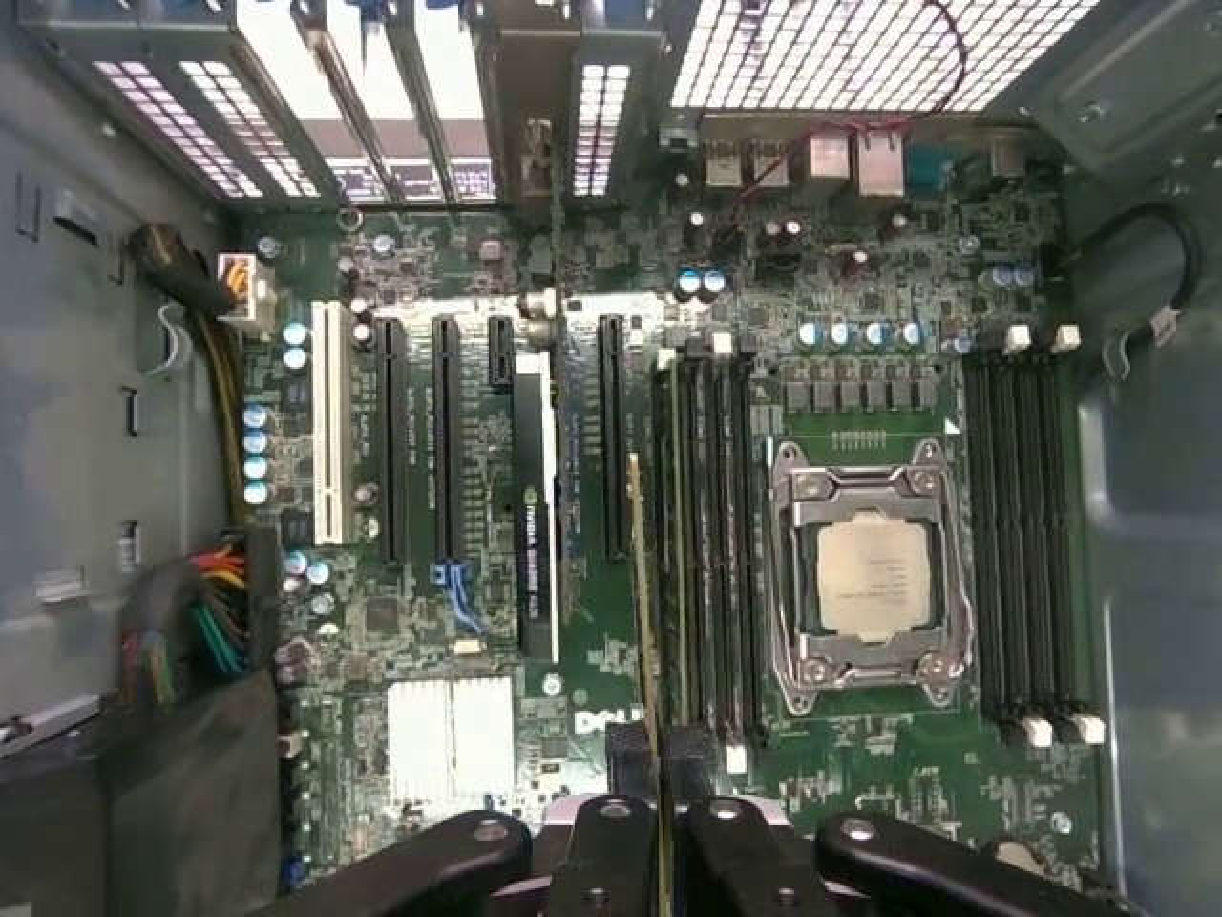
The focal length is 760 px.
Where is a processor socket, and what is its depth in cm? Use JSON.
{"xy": [867, 597], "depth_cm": 28.2}
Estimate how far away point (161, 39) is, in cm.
17.6
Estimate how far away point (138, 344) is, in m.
0.22
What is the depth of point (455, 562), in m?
0.27
